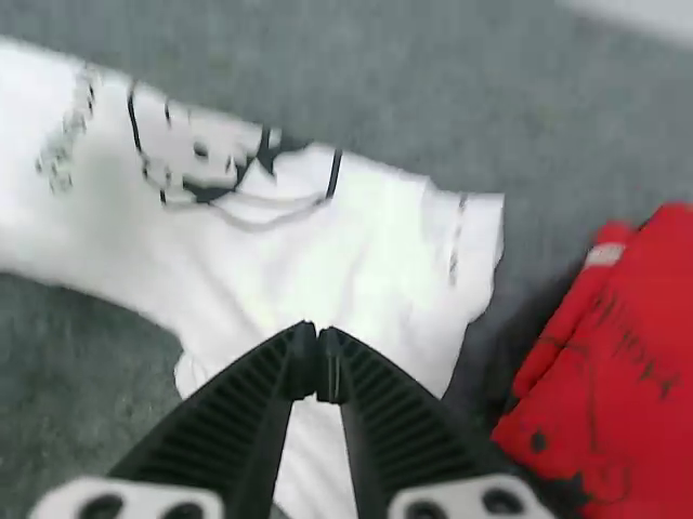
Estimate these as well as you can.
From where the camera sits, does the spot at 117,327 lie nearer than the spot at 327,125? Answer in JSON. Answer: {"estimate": true}
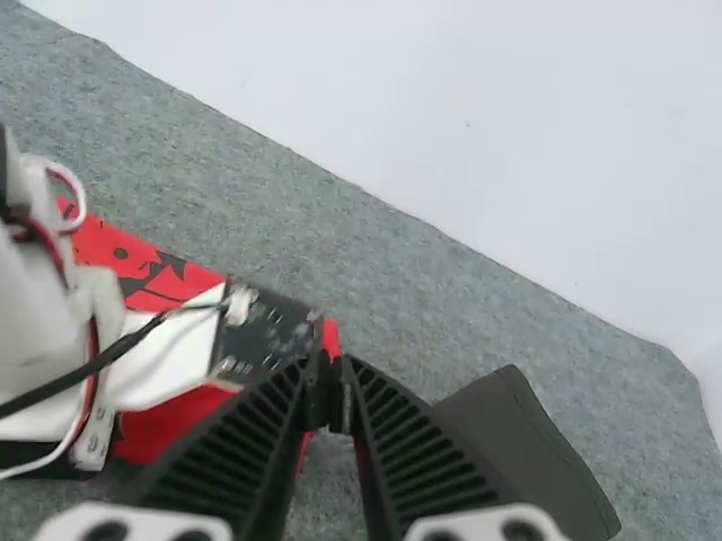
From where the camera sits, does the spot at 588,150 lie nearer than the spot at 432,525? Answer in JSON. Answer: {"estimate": false}
